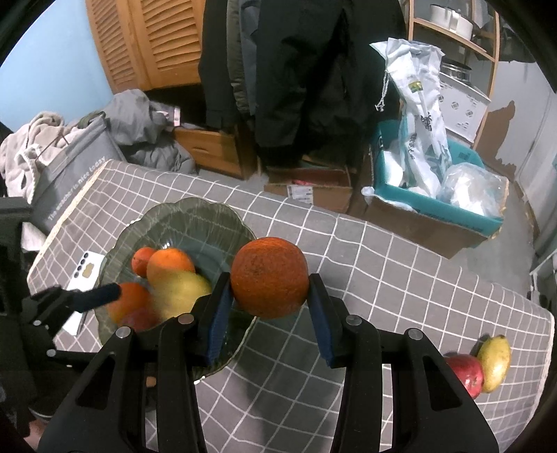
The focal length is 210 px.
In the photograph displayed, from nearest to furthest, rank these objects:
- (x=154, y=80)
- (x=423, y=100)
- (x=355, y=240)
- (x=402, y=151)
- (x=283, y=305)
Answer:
(x=283, y=305) → (x=355, y=240) → (x=423, y=100) → (x=402, y=151) → (x=154, y=80)

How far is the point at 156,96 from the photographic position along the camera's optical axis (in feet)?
2.428

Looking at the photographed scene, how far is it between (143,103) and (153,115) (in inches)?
2.57

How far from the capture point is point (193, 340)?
0.067 meters

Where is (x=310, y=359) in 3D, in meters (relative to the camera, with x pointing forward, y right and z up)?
(0.183, 0.041, -0.134)

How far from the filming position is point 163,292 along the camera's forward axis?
200 millimetres

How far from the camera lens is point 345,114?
1.447ft

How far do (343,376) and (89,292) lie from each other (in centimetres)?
25.9

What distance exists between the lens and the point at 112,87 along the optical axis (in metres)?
0.711

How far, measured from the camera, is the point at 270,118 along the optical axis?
43.4 centimetres

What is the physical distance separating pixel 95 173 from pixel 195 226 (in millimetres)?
385

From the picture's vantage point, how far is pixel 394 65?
25.3 cm

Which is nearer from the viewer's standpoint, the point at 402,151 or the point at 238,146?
the point at 402,151

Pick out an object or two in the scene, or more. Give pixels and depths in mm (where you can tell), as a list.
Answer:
- red fruit (467,375)
- yellow mango (494,362)
- table (383,265): 238 mm

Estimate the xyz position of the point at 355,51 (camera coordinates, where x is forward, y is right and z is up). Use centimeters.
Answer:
(31.0, 17.9, 36.3)

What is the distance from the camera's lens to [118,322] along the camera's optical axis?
0.191 metres

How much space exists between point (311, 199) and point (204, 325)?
600 mm

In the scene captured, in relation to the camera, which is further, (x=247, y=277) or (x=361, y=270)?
(x=361, y=270)
